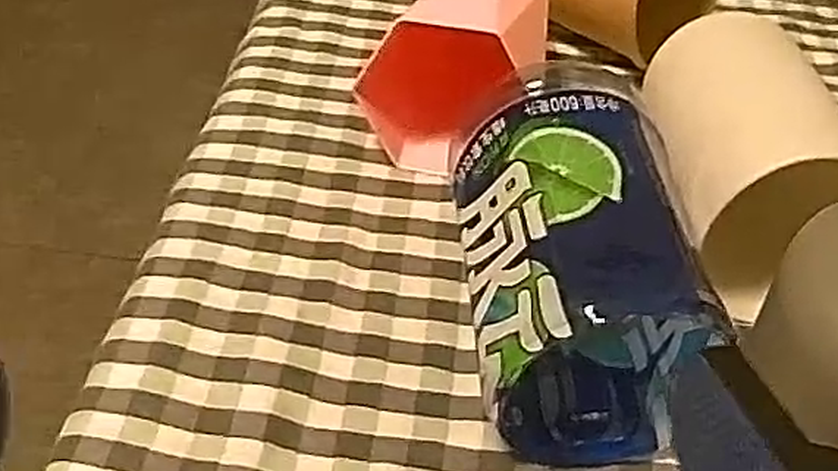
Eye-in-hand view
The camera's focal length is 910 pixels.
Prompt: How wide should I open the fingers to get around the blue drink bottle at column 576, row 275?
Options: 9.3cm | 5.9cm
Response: 5.9cm

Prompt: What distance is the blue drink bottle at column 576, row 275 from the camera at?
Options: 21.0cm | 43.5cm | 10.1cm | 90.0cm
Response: 21.0cm

